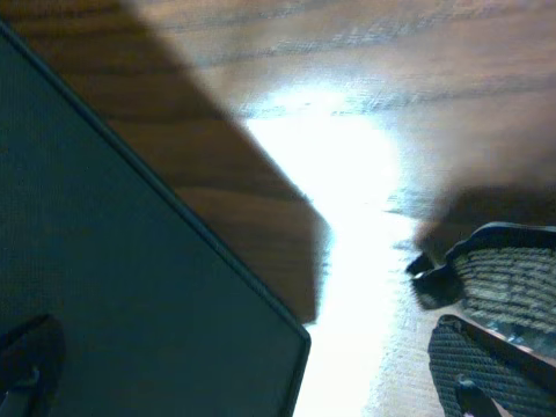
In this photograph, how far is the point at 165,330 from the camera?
0.118 meters

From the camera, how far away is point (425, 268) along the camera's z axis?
12.1cm

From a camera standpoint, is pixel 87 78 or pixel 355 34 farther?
pixel 87 78

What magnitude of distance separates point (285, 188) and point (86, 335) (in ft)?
0.246

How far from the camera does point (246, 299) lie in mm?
146

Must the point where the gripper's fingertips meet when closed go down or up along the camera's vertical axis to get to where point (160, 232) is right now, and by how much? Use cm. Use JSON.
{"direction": "up", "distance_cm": 2.6}

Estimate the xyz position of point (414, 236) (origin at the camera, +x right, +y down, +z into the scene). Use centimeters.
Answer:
(4.3, 0.9, 12.3)

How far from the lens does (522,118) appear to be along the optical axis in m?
0.095

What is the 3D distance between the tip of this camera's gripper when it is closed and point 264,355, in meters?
0.052

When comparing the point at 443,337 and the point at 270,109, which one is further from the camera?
the point at 270,109

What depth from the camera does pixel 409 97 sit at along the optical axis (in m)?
0.099

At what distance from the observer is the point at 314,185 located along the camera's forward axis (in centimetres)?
12.3

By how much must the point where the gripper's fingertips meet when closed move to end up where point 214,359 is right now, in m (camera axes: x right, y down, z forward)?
(-0.013, 0.017, 0.032)

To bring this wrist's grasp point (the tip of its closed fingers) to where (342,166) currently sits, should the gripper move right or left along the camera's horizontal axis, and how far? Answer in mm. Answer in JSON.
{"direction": "right", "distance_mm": 28}

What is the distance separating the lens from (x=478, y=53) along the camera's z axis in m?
0.090

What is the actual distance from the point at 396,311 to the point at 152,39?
0.126 metres

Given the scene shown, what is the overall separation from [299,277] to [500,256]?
69 mm

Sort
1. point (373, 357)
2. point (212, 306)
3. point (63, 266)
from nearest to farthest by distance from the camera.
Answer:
point (63, 266)
point (212, 306)
point (373, 357)

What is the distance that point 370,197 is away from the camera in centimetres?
12.0

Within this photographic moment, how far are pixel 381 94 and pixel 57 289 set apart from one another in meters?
0.104

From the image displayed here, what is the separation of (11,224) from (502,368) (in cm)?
12.0

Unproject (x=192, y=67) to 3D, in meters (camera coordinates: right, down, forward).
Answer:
(-0.026, -0.042, 0.111)

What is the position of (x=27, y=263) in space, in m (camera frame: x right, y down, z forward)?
(-0.069, 0.015, 0.098)

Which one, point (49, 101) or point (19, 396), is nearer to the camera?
point (19, 396)

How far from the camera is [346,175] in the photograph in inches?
4.62

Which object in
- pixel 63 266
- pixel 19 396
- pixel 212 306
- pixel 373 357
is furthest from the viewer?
pixel 373 357
